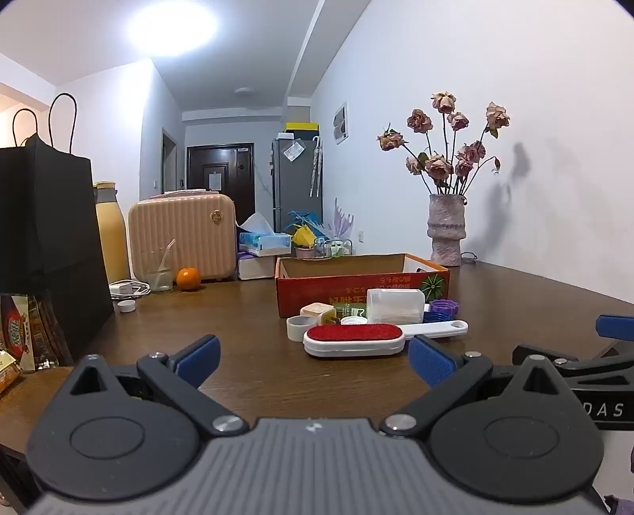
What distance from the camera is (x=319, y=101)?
3242mm

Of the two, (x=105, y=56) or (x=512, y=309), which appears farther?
(x=105, y=56)

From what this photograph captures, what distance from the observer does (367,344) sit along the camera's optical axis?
1.147ft

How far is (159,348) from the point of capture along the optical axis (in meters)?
0.38

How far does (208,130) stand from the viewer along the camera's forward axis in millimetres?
4490

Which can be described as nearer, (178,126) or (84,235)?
(84,235)

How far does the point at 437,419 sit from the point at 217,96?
185.42 inches

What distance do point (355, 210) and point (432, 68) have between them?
1.39 metres

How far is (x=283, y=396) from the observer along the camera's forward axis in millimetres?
282

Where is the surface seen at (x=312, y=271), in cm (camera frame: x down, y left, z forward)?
(1.8, 1.0, 71.8)

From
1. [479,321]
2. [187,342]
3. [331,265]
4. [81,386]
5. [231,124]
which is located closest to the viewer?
[81,386]

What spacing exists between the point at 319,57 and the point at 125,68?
2.15 m

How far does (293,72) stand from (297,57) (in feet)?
1.20

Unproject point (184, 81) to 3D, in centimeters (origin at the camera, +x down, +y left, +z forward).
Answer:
(-238.7, 171.5, 304.2)

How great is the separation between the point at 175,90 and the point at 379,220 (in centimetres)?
343.9

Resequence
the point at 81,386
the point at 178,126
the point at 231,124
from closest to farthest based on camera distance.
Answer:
the point at 81,386 → the point at 178,126 → the point at 231,124

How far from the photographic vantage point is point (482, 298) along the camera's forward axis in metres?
0.56

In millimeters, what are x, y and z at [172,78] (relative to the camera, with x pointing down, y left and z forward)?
(-2363, 1838, 2898)

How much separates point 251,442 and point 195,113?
5.24 m

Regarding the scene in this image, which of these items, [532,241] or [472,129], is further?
[472,129]

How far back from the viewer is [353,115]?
223.0 centimetres

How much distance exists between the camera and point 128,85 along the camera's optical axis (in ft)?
7.37

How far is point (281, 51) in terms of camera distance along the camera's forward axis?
2.63 meters
